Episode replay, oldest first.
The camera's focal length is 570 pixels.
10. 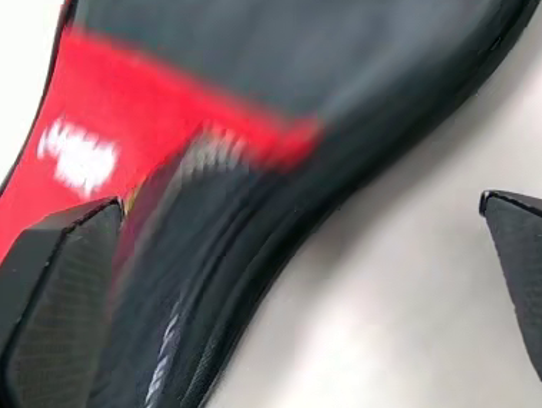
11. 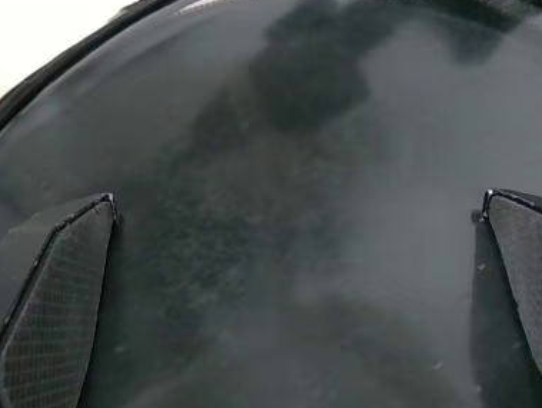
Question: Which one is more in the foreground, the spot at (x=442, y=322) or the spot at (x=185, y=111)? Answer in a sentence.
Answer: In this photo, of the spot at (x=442, y=322) and the spot at (x=185, y=111), the one closer to the camera is the spot at (x=442, y=322).

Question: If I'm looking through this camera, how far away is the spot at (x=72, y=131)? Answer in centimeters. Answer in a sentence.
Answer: From where the picture was taken, the spot at (x=72, y=131) is about 11.4 centimeters away.

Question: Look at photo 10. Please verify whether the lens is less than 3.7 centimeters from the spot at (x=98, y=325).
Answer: No

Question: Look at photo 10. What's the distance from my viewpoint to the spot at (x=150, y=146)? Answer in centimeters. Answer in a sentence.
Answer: The distance between the lens and the spot at (x=150, y=146) is 17.8 centimeters.

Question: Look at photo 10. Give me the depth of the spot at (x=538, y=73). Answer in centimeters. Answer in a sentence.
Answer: The distance from the camera to the spot at (x=538, y=73) is 16.2 centimeters.

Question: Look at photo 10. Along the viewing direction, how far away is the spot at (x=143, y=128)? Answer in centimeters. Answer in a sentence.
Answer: Along the camera's viewing axis, the spot at (x=143, y=128) is 18.2 centimeters out.

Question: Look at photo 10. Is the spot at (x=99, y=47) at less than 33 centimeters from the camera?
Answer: Yes

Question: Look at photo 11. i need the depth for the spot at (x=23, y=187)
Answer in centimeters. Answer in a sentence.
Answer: From the lens, the spot at (x=23, y=187) is about 10.7 centimeters away.

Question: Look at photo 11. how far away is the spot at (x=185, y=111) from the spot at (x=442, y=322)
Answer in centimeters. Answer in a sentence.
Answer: From the spot at (x=442, y=322) to the spot at (x=185, y=111) it is 6.5 centimeters.

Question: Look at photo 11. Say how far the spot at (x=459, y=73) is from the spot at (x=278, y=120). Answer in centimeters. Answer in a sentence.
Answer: The real-world distance between the spot at (x=459, y=73) and the spot at (x=278, y=120) is approximately 4.2 centimeters.

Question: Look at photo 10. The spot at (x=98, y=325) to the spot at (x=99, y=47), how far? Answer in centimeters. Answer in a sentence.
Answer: The segment joining the spot at (x=98, y=325) and the spot at (x=99, y=47) has a length of 14.0 centimeters.

